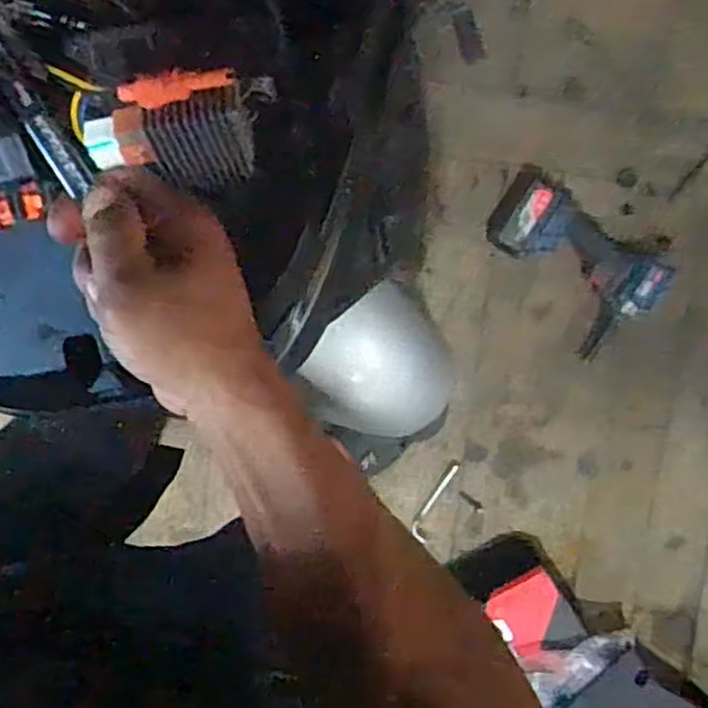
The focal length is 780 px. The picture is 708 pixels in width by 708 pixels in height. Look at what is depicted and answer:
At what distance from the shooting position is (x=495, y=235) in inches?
43.76

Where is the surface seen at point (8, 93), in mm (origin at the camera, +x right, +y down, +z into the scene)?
(-148, -111, 333)

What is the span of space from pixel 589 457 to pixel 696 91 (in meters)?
0.521

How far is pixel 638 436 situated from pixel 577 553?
20.0 centimetres

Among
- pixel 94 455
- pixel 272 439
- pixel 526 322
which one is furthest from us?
pixel 526 322

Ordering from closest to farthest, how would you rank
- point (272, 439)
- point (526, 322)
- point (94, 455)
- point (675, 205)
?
point (272, 439) < point (94, 455) < point (675, 205) < point (526, 322)

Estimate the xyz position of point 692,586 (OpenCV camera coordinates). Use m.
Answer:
(0.514, 0.353, 1.182)

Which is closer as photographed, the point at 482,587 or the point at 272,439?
the point at 272,439

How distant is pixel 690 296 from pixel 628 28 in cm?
36.4

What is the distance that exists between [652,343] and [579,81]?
0.372 meters

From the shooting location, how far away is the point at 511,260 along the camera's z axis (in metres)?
1.107

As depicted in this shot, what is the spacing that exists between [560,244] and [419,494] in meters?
0.418

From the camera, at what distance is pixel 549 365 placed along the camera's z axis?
1.125 metres

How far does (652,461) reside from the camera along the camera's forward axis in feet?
3.721

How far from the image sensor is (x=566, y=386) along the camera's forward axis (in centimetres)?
113.3

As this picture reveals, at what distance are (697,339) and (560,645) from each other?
0.466 metres

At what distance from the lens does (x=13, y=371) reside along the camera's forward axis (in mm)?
424

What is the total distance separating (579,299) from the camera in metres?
1.086

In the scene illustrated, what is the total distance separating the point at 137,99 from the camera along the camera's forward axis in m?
0.316

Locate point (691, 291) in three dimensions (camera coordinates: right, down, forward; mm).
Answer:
(458, -85, 1054)

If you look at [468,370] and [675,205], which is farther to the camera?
[468,370]

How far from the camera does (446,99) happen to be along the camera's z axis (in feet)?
3.548

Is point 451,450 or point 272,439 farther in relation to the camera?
point 451,450
